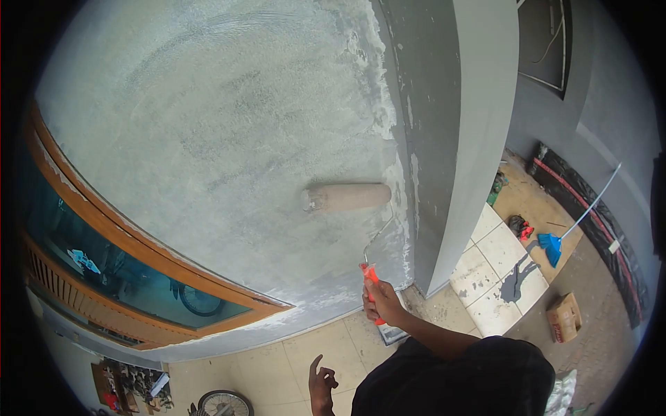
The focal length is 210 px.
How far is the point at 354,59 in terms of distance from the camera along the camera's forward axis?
0.993ft

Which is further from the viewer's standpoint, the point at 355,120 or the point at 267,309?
the point at 267,309

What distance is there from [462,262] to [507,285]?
0.461 metres

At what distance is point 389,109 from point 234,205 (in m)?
0.390

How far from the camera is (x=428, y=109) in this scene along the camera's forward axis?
12.93 inches

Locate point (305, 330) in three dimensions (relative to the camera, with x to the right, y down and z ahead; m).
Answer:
(-0.282, 0.953, 1.423)

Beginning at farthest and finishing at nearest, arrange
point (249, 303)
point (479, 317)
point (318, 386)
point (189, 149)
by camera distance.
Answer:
point (479, 317)
point (249, 303)
point (318, 386)
point (189, 149)

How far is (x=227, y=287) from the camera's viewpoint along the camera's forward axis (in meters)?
0.640

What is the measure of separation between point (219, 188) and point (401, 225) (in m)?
0.616

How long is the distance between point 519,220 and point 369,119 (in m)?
1.828

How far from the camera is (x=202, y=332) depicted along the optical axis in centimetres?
88.4

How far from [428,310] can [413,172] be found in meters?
1.231

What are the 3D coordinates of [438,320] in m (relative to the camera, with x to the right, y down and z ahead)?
(0.693, 0.823, 1.263)

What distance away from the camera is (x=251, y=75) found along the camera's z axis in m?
0.263

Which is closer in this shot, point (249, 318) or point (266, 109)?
point (266, 109)

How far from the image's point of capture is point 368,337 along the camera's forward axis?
52.46 inches

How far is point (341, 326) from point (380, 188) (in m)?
1.314

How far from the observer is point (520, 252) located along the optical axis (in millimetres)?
1313

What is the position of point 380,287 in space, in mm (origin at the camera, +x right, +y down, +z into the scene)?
(87, 184, 454)

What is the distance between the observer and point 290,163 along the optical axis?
41.4 centimetres

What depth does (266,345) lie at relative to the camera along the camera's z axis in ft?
4.626

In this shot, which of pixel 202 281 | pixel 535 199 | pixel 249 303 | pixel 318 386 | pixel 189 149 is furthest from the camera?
pixel 535 199

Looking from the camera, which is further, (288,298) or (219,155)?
(288,298)
